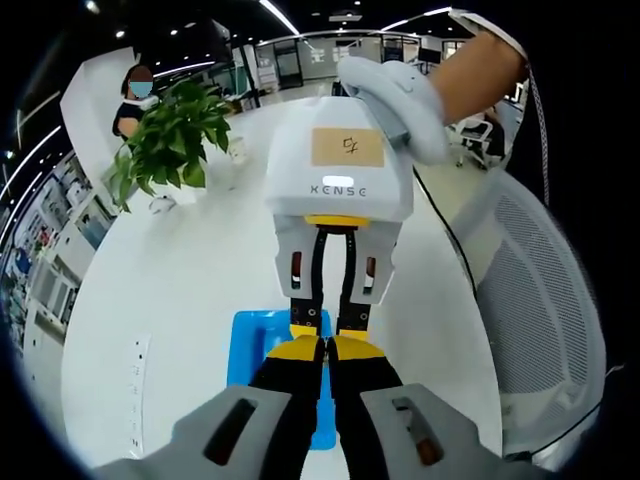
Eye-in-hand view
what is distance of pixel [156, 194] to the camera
about 19.2 in
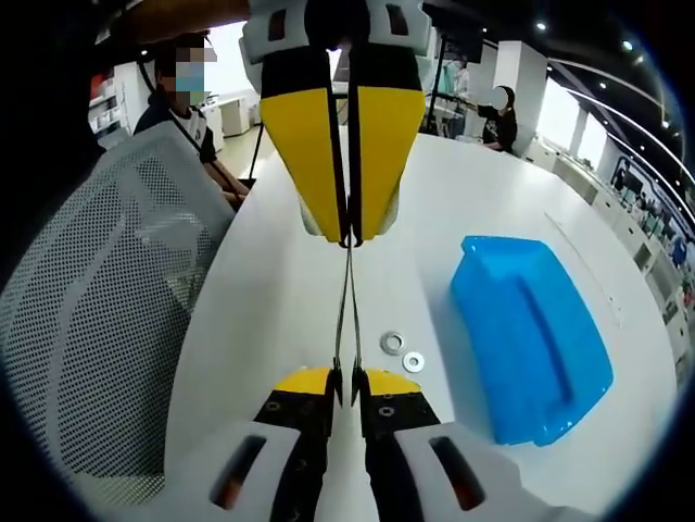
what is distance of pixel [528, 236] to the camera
about 10.9 in
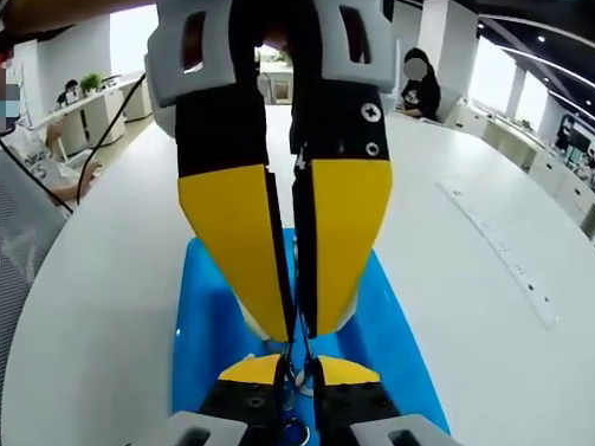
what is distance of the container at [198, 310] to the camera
about 5.5 in
